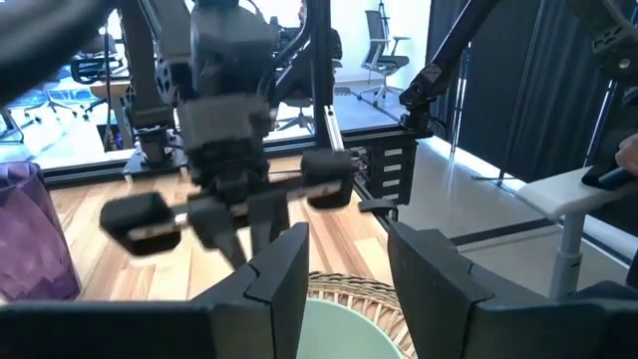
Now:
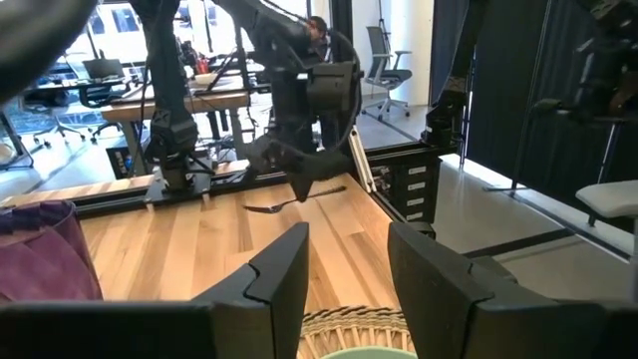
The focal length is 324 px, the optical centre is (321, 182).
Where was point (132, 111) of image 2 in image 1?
[121, 87]
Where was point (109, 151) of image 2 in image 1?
[99, 127]
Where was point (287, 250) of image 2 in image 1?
on the gripper
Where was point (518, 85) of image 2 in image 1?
[511, 75]
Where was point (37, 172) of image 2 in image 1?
[27, 147]
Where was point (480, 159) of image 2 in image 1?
[471, 148]
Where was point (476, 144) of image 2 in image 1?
[466, 133]
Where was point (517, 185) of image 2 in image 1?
[505, 175]
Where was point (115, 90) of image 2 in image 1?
[109, 66]
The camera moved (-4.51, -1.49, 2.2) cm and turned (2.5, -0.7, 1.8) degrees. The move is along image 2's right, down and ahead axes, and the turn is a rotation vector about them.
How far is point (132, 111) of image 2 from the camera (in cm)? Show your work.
Match in image 1: (121, 87)
Lens distortion: small
Corrected for the turn = (121, 87) rotated by (-2.5, 0.7, -1.8) degrees = (126, 109)
Parallax in x = 126 − 132 = -6 px, too small to triangulate
Depth by eye ≈ 175.7 cm
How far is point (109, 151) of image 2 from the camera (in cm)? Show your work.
Match in image 1: (99, 127)
Lens distortion: small
Corrected for the turn = (99, 127) rotated by (-2.5, 0.7, -1.8) degrees = (105, 149)
Parallax in x = 105 − 109 = -4 px, too small to triangulate
Depth by eye ≈ 237.5 cm
